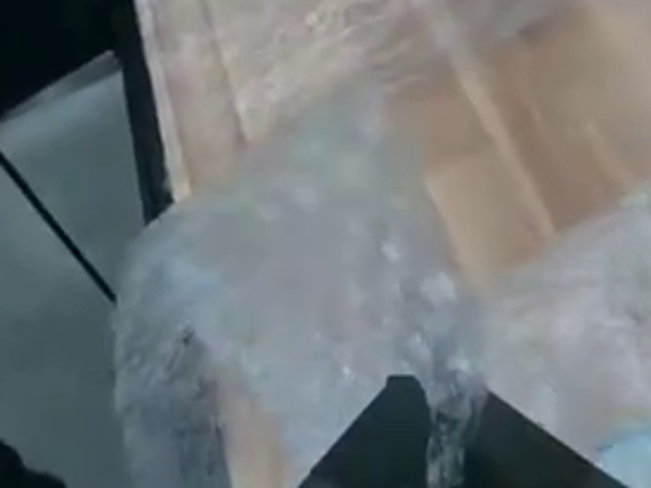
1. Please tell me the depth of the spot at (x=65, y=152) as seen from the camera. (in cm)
Around 171.8 centimeters
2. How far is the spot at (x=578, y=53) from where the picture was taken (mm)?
Around 441 millimeters
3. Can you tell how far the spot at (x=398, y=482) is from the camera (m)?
Around 0.071 meters
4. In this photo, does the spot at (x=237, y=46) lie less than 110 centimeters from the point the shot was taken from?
Yes
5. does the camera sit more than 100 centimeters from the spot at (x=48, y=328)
Yes
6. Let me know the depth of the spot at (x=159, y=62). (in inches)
Around 22.2 inches
